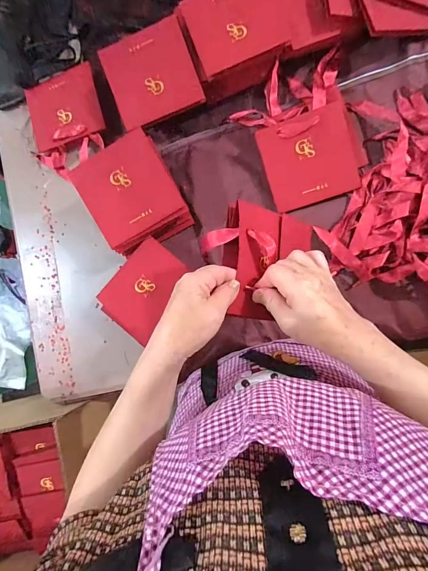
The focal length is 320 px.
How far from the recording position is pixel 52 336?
1.979 feet

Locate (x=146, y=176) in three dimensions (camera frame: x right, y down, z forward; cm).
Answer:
(-10.9, -17.4, 50.8)

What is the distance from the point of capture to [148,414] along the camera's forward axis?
32.7 cm

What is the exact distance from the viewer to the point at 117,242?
51.5 centimetres

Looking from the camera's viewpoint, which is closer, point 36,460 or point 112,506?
point 112,506

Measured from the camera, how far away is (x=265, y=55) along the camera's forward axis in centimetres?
51.2

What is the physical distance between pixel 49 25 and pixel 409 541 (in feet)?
3.001

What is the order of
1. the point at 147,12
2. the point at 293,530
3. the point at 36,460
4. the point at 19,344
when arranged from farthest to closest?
1. the point at 19,344
2. the point at 36,460
3. the point at 147,12
4. the point at 293,530

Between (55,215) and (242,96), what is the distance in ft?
1.360

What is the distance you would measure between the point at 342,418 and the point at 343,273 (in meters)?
0.324

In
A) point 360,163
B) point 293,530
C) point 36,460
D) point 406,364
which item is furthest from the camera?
point 36,460

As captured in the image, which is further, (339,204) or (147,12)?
(147,12)

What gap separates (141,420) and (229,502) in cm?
14.1

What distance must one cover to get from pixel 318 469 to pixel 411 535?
57 mm

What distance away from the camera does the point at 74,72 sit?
1.946 ft

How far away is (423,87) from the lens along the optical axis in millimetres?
525

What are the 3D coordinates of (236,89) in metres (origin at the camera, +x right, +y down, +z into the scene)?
(0.038, -0.331, 0.536)

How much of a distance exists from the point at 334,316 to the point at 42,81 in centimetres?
67.9

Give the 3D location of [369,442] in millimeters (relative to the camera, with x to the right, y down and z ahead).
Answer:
(111, 112, 227)

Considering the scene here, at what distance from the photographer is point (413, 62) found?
525 mm

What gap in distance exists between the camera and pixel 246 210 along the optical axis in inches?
14.76

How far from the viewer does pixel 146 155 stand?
19.96 inches

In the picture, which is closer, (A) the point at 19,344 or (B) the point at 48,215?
(B) the point at 48,215
